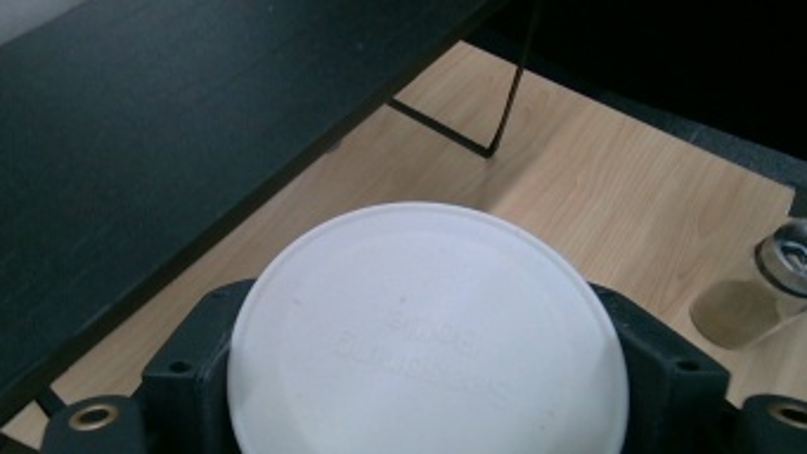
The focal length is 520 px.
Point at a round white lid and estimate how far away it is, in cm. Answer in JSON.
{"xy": [427, 384], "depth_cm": 8.9}
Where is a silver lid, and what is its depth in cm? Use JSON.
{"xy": [803, 254], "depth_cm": 43.8}
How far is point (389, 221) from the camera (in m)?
0.11
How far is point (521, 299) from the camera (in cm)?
9.9
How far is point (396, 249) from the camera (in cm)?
10.3
